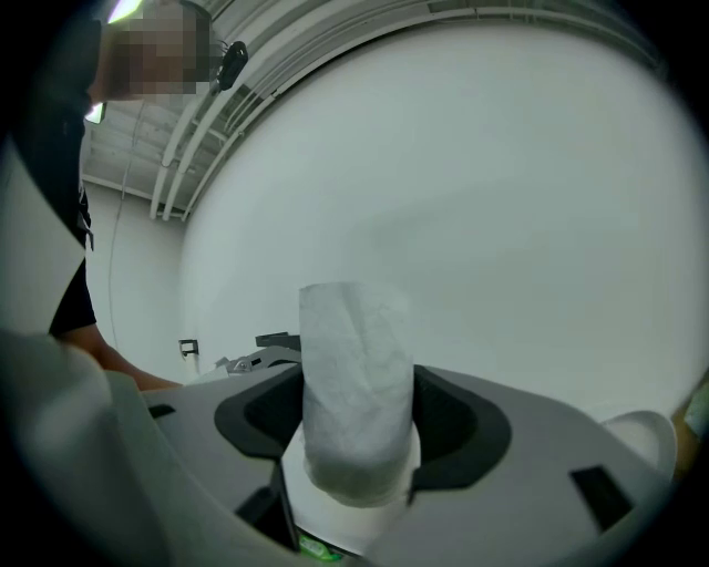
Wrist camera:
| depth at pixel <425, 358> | 25.1 centimeters |
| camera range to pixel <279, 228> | 47.5 centimeters |
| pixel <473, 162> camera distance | 24.8 centimeters |
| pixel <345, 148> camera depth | 40.3 centimeters |
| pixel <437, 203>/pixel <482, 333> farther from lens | pixel <437, 203> |
